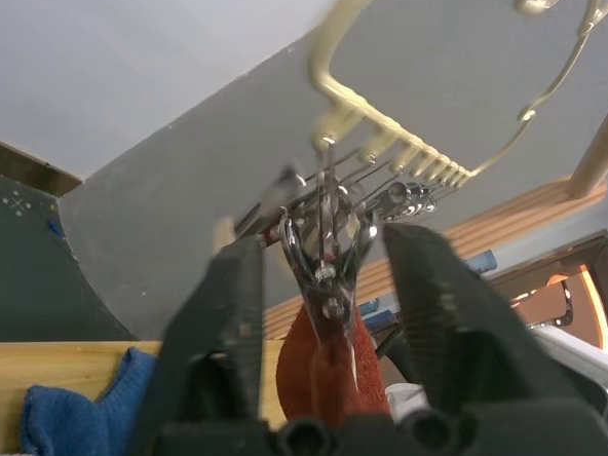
- Report the depth value at the spot at pixel (601, 129).
- Approx. 0.438 m.
- How far away from the viewer does the spot at pixel (168, 64) sit?
- Approx. 0.789 m.
- Which sits in front relative to the camera, the spot at pixel (493, 348) or the spot at pixel (101, 70)?
- The spot at pixel (493, 348).
- Which is farther away in this picture, the spot at pixel (7, 414) or the spot at pixel (235, 379)?
- The spot at pixel (7, 414).
